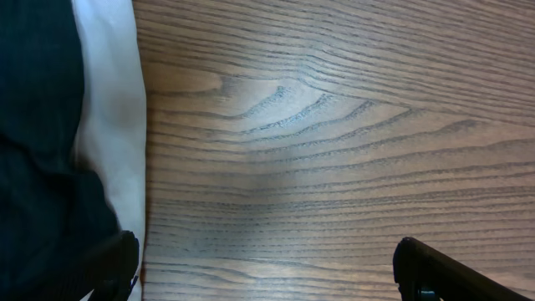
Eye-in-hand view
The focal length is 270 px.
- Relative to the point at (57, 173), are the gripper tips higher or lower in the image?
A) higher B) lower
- B)
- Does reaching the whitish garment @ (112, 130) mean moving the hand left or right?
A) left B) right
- A)
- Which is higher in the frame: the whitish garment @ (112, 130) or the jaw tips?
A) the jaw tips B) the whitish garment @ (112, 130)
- B)
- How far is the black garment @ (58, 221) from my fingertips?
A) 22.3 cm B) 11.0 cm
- B)
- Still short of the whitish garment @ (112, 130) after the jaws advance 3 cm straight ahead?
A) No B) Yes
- B)
